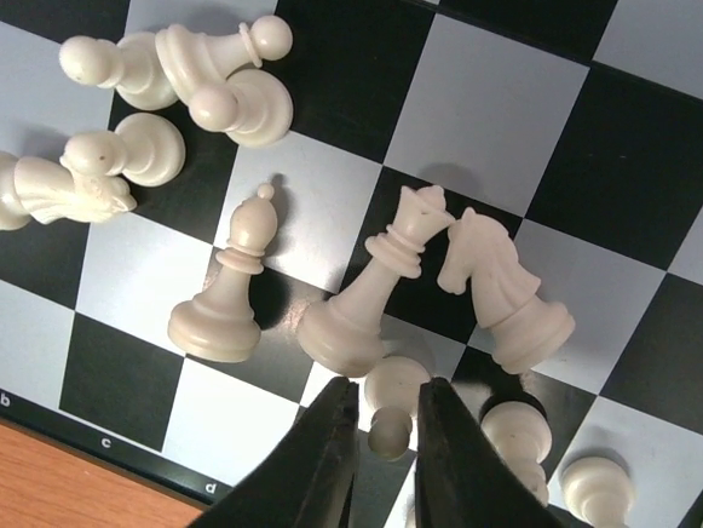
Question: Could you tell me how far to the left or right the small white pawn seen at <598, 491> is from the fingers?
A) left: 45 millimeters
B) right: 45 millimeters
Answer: B) right: 45 millimeters

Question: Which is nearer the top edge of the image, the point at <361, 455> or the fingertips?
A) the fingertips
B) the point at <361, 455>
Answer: A) the fingertips

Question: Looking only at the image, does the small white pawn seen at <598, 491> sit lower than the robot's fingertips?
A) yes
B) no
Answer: A) yes

